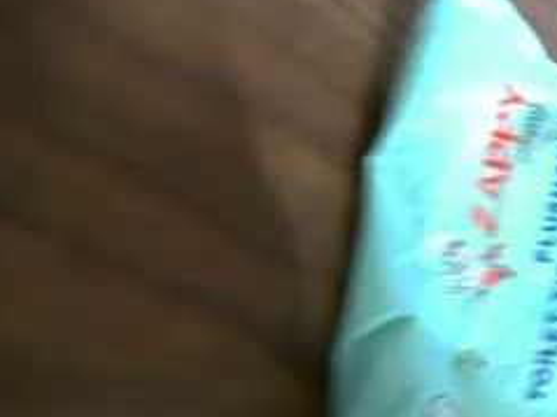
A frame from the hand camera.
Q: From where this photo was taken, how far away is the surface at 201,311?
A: ~13.2 cm
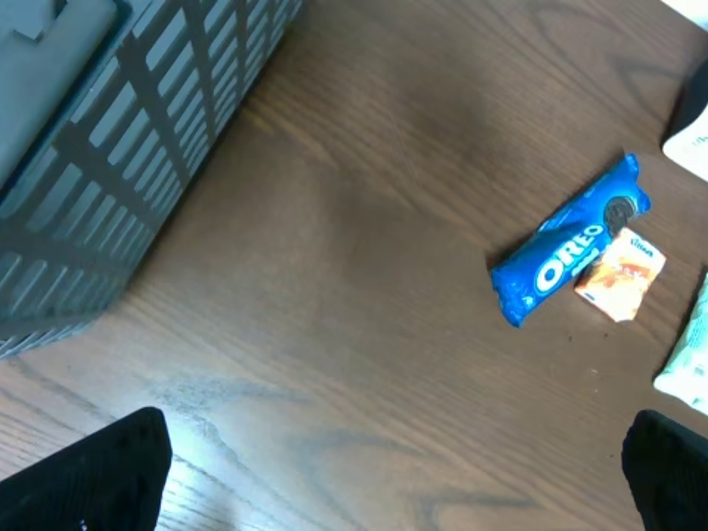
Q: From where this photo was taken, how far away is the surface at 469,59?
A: ~44.3 cm
